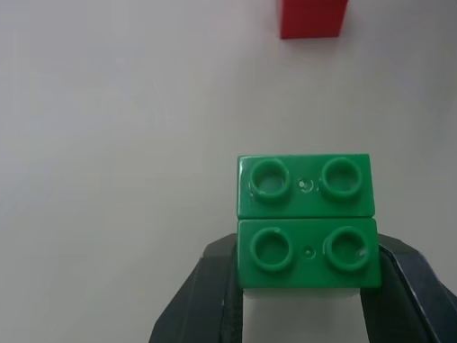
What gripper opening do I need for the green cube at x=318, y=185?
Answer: 1.6 centimeters
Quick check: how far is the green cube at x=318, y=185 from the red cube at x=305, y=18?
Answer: 12.5 centimeters
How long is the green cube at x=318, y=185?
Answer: 3.3 centimeters
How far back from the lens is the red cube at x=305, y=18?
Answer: 17.4 centimeters
